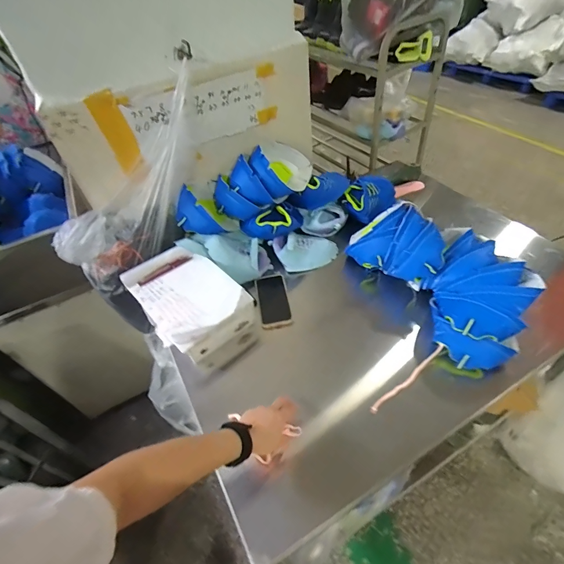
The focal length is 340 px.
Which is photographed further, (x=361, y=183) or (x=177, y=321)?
(x=361, y=183)

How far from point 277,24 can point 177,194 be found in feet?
1.529

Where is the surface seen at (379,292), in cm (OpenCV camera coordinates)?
(26.0, 2.7, 90.9)

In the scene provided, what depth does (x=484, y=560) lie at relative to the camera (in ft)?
3.543

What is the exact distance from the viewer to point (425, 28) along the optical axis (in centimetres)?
111.4

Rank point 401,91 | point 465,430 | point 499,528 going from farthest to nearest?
point 401,91 → point 499,528 → point 465,430

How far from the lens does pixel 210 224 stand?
90.5 cm

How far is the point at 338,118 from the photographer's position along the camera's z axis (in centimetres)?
144.5

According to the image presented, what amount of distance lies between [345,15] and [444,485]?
162.0 centimetres

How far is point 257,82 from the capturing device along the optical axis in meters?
0.860

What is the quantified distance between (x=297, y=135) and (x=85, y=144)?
1.822 feet

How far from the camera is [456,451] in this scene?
96.4 cm

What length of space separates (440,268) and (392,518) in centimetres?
92.6

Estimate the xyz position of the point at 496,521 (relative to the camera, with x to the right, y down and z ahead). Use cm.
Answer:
(71.3, 79.6, 113.9)

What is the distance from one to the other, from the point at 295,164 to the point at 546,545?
1.435 meters

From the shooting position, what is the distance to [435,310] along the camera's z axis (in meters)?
0.742

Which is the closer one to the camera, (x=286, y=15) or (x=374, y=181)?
(x=286, y=15)

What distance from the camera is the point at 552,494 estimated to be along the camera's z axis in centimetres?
118.2

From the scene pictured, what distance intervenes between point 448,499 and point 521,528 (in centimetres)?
22.1

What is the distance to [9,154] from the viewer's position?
1050 millimetres

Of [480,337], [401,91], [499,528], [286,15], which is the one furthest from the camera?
[401,91]

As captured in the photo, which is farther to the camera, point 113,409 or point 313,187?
point 113,409

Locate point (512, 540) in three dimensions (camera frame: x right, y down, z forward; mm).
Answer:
(742, 832, 1102)
